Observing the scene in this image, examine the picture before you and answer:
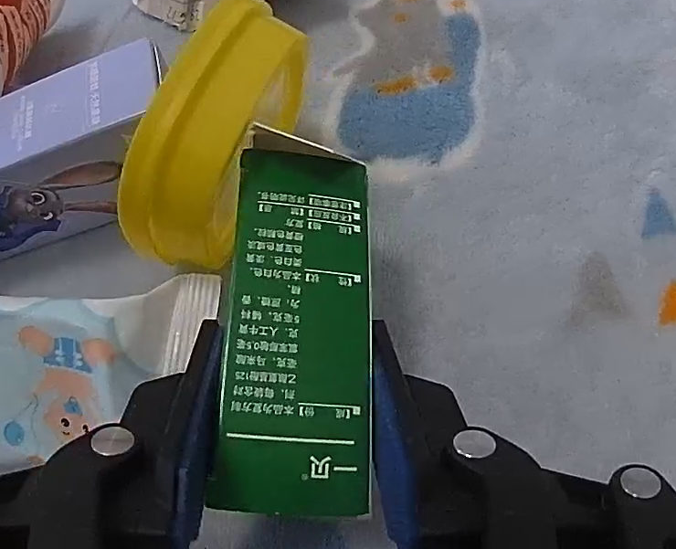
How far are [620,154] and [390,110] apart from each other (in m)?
0.078

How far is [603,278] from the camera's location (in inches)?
5.82

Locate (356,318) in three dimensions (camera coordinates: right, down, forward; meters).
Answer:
(0.004, 0.009, 0.113)

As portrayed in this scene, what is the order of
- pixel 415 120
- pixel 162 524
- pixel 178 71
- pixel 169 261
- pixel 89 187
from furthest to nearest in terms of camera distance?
pixel 415 120 > pixel 89 187 > pixel 169 261 > pixel 178 71 > pixel 162 524

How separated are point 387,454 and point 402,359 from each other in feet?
0.187

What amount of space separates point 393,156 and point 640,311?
8.9 cm

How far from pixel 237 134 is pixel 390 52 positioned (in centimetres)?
10.0

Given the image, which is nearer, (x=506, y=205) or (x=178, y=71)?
(x=178, y=71)

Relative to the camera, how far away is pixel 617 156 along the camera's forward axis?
0.529 feet

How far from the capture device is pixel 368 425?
10.5 cm

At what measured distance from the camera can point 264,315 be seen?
0.356ft

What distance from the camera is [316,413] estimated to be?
0.341ft

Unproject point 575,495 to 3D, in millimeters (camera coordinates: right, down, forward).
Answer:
(38, 36, 79)

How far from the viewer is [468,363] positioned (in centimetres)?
14.5

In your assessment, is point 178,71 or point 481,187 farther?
point 481,187

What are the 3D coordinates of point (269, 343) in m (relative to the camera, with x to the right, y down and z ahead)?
(-0.013, 0.013, 0.107)

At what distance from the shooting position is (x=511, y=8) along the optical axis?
0.190m

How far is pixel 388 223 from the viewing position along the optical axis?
163 millimetres

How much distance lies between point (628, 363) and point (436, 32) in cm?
13.2

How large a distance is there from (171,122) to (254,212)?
0.083ft

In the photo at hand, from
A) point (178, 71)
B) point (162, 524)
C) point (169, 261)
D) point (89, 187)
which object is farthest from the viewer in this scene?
point (89, 187)

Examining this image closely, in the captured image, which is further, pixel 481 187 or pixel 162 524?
pixel 481 187

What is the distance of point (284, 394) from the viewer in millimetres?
104
